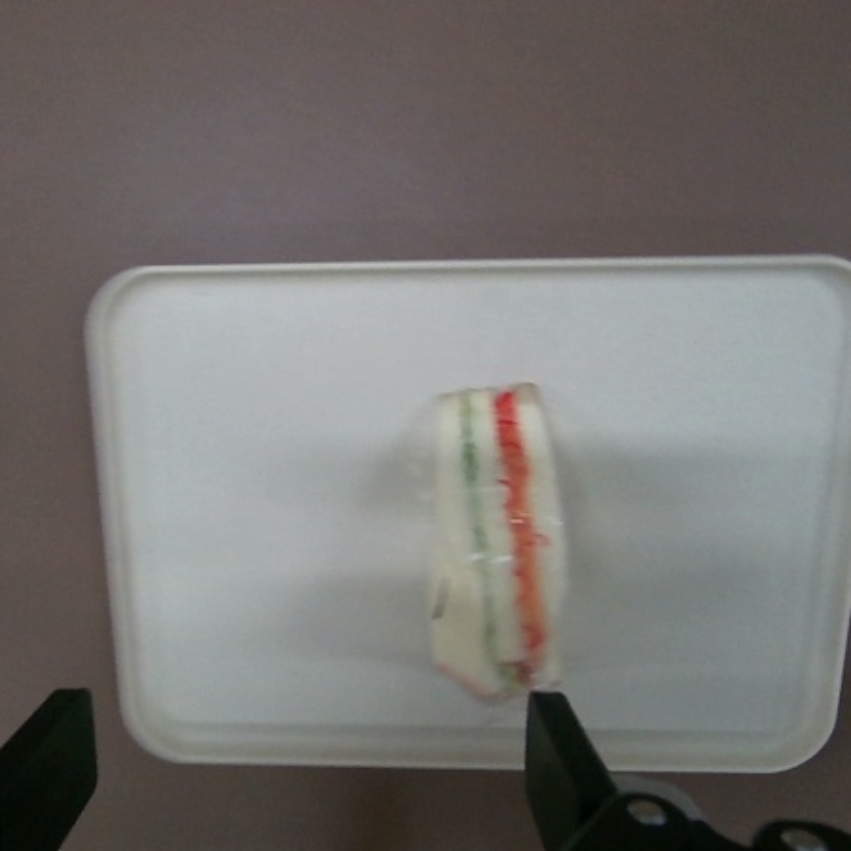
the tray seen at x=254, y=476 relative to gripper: 5 cm to the left, 1 cm up and 22 cm forward
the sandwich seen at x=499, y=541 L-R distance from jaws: 7 cm to the right
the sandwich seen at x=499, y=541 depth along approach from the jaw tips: 17 cm
